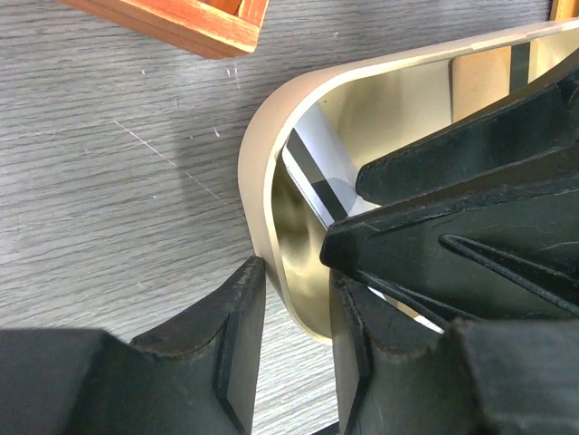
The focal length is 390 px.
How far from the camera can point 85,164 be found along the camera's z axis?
13.4cm

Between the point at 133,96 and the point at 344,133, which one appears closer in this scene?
the point at 133,96

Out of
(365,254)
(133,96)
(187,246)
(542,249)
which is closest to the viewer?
(542,249)

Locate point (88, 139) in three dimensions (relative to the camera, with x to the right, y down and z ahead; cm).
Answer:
(-6.7, -2.6, 13.2)

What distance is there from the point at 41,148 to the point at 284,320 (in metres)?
0.122

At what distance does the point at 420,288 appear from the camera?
10.9cm

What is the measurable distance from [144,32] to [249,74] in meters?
0.038

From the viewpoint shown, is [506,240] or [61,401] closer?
[61,401]

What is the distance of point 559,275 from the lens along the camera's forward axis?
0.297 feet

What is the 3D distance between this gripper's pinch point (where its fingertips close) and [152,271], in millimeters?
57

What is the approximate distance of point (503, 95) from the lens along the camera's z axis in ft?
0.617

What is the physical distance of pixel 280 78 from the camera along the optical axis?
15.1cm

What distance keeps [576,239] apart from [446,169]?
2.34 inches

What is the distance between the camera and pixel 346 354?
92 mm

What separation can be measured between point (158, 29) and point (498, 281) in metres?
0.111

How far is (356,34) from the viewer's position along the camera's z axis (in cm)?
15.7

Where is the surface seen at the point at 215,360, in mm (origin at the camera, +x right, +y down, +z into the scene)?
(-13, 24, 67)

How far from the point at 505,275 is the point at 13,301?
0.517 feet

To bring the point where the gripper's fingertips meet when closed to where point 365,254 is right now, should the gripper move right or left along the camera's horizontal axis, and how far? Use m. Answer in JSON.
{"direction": "right", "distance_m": 0.019}

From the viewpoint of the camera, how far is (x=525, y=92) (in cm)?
12.5

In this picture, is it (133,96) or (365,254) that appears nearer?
(365,254)

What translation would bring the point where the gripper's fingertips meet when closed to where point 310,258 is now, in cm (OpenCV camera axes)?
(0.7, -0.1, 1.8)

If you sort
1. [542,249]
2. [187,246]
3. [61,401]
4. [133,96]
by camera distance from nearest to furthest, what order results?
[61,401] → [542,249] → [133,96] → [187,246]

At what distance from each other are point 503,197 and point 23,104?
13.9cm

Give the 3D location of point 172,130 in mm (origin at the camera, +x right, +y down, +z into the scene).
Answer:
(-42, -31, 142)

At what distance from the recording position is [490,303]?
0.330 feet

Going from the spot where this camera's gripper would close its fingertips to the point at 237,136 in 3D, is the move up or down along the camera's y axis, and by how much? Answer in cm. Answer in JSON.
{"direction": "up", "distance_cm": 5.0}
